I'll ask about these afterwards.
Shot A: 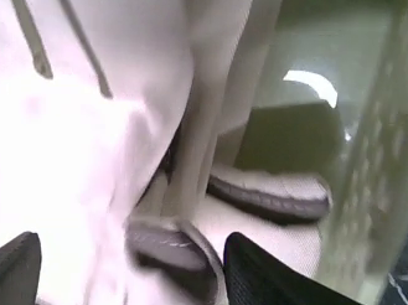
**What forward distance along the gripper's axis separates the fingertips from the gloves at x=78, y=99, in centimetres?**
Approx. 6.5 centimetres

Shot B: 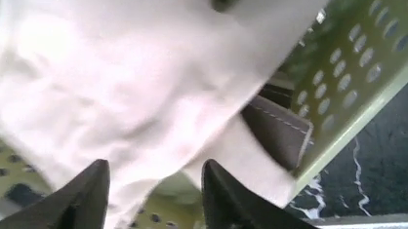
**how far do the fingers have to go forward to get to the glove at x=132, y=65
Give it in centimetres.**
Approx. 7.0 centimetres

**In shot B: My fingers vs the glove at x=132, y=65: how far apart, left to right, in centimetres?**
1.3 centimetres to the left

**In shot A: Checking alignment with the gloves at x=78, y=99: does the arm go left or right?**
Left

